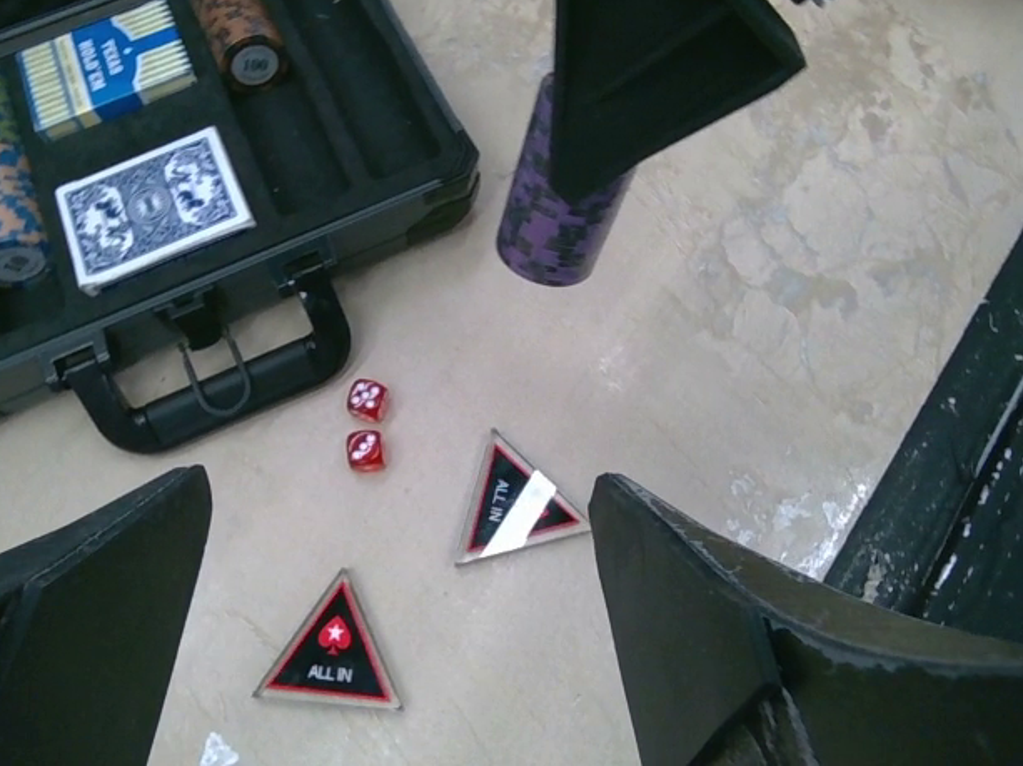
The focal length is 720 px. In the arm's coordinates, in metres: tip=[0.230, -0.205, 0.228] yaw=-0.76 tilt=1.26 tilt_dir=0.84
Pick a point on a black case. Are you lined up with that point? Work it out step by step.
Black case: pixel (354, 156)
Where the gripper would land if lowered vertically: (459, 602)
Gap right in the image ≈ -0.050 m
Gap up in the image ≈ 0.221 m
Image right, in the arm's axes = (cos(yaw), sin(yaw)) = (cos(-0.76), sin(-0.76)) = (0.725, -0.689)
Image up, in the arm's axes = (-sin(yaw), cos(yaw)) = (0.689, 0.725)
Move = gap right · image right + gap up · image up = -0.050 · (0.725, -0.689) + 0.221 · (0.689, 0.725) = (0.116, 0.195) m
Target = tip + move = (0.230, -0.205) + (0.116, 0.195) = (0.346, -0.010) m
Distance to move = √(0.116² + 0.195²) = 0.227 m
Lined up (within 0.02 m)? 0.227 ≥ 0.02, so no
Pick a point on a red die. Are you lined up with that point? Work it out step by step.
Red die: pixel (369, 394)
Where the gripper would land if lowered vertically: (459, 602)
Gap right in the image ≈ -0.043 m
Gap up in the image ≈ 0.101 m
Image right, in the arm's axes = (cos(yaw), sin(yaw)) = (cos(-0.76), sin(-0.76)) = (0.725, -0.689)
Image up, in the arm's axes = (-sin(yaw), cos(yaw)) = (0.689, 0.725)
Move = gap right · image right + gap up · image up = -0.043 · (0.725, -0.689) + 0.101 · (0.689, 0.725) = (0.038, 0.103) m
Target = tip + move = (0.230, -0.205) + (0.038, 0.103) = (0.268, -0.102) m
Distance to move = √(0.038² + 0.103²) = 0.110 m
Lined up (within 0.02 m)? 0.110 ≥ 0.02, so no
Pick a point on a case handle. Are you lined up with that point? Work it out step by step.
Case handle: pixel (152, 428)
Where the gripper would land if lowered vertically: (459, 602)
Gap right in the image ≈ -0.155 m
Gap up in the image ≈ 0.085 m
Image right, in the arm's axes = (cos(yaw), sin(yaw)) = (cos(-0.76), sin(-0.76)) = (0.725, -0.689)
Image up, in the arm's axes = (-sin(yaw), cos(yaw)) = (0.689, 0.725)
Move = gap right · image right + gap up · image up = -0.155 · (0.725, -0.689) + 0.085 · (0.689, 0.725) = (-0.054, 0.168) m
Target = tip + move = (0.230, -0.205) + (-0.054, 0.168) = (0.176, -0.037) m
Distance to move = √((-0.054)² + 0.168²) = 0.176 m
Lined up (within 0.02 m)? 0.176 ≥ 0.02, so no
